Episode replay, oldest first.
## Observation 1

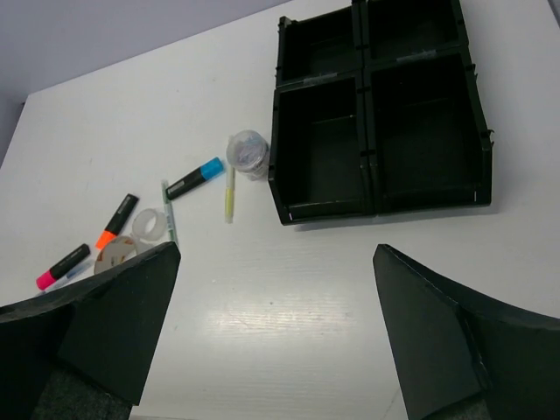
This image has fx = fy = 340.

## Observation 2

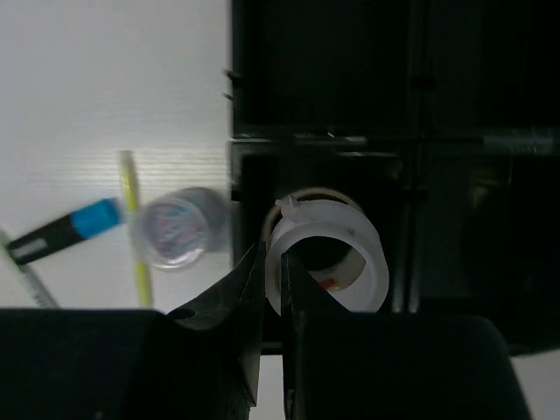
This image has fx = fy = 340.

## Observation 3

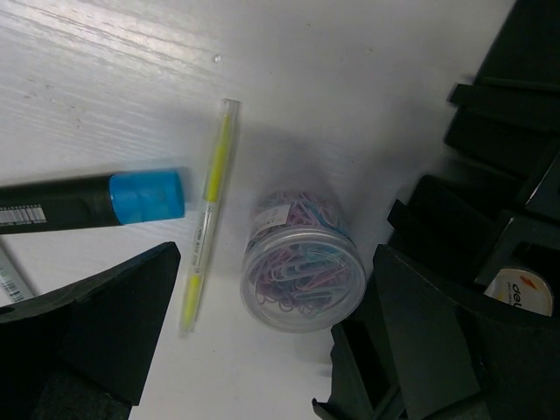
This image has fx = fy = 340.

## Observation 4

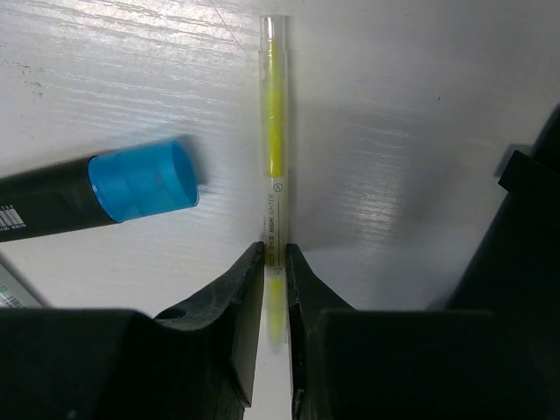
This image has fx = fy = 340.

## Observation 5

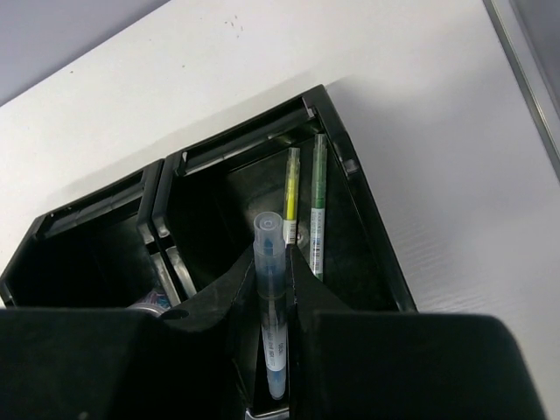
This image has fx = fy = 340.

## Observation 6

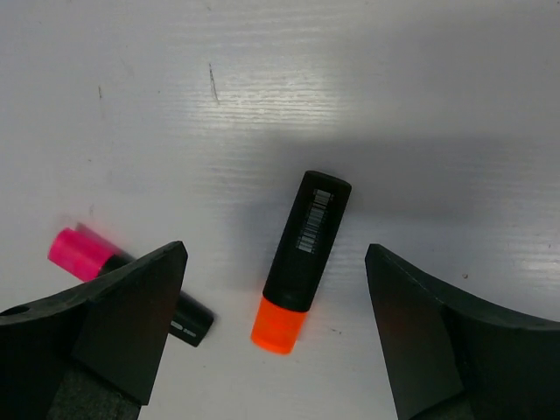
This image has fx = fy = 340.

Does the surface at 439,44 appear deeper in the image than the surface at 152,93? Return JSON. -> {"result": false}
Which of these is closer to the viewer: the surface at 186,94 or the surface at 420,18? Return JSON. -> {"result": "surface at 420,18"}
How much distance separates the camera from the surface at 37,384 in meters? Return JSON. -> {"result_m": 0.066}
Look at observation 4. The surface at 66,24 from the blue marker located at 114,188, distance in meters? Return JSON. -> {"result_m": 0.055}
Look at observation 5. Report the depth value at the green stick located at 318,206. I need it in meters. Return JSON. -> {"result_m": 0.252}
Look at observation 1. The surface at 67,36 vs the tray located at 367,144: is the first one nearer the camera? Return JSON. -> {"result": false}
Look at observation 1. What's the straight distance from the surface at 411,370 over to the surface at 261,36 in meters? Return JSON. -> {"result_m": 0.649}
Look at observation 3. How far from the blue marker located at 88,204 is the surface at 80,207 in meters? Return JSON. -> {"result_m": 0.005}
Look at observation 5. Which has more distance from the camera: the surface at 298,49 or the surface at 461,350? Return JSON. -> {"result": "surface at 298,49"}
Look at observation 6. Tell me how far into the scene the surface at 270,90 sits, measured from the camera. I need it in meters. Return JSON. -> {"result_m": 0.163}
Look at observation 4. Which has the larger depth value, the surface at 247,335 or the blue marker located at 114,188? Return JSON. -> {"result": "blue marker located at 114,188"}
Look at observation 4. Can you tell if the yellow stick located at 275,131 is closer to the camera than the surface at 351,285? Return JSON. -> {"result": true}
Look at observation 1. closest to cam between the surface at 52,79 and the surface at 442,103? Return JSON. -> {"result": "surface at 442,103"}
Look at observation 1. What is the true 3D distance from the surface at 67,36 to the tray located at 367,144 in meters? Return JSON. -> {"result_m": 0.713}
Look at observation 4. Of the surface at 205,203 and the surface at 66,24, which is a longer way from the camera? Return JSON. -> {"result": "surface at 205,203"}
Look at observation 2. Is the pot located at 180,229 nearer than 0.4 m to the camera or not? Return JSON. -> {"result": true}
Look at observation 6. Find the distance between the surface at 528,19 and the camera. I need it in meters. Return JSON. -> {"result_m": 0.137}
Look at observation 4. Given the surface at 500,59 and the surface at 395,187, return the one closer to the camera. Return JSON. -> {"result": "surface at 500,59"}
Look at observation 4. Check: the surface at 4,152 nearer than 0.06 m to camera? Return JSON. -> {"result": false}
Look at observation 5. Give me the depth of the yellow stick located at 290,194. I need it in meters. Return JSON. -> {"result_m": 0.256}
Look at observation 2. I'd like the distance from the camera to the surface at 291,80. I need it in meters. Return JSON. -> {"result_m": 0.287}
